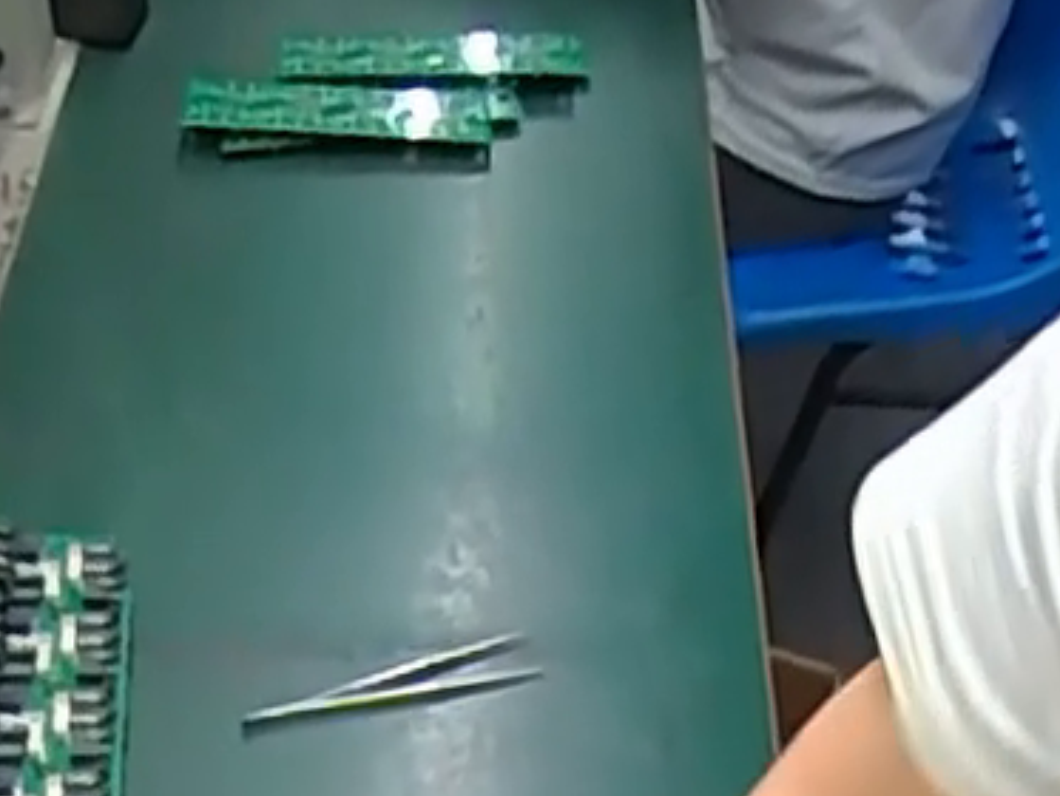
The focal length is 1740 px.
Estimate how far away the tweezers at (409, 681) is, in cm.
77.3
